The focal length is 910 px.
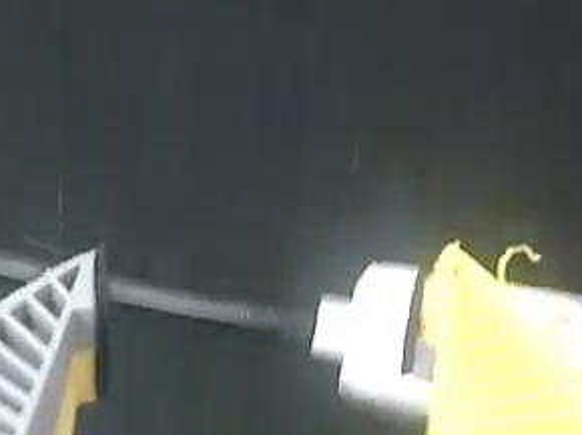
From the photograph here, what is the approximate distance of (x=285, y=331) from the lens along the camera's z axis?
21.7 centimetres

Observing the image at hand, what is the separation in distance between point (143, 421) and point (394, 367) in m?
0.057

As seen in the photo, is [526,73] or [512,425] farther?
[526,73]

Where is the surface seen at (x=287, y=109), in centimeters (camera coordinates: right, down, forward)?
(-0.1, -2.8, 23.4)

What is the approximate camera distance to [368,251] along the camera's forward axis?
0.224m

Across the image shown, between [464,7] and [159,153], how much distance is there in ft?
0.304

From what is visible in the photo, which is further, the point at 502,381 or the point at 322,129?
the point at 322,129

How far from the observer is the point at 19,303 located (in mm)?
104

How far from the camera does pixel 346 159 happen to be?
23.1cm

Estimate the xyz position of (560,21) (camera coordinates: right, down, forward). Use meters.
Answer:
(0.072, -0.053, 0.251)

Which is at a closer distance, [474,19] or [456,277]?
[456,277]

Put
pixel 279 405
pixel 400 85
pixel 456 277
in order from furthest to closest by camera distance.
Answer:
pixel 400 85
pixel 279 405
pixel 456 277

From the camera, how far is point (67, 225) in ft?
0.715

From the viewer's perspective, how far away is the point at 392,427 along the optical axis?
0.213m

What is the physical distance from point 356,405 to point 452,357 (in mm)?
115

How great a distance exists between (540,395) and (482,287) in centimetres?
1.8

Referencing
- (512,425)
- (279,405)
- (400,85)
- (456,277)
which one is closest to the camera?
(512,425)

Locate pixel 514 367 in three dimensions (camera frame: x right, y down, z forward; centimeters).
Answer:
(2.2, 1.5, 9.8)

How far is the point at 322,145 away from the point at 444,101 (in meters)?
0.035

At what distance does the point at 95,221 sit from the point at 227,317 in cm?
3.9

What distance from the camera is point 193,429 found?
20.8 cm

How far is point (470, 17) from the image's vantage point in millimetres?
248

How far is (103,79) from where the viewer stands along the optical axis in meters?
0.230
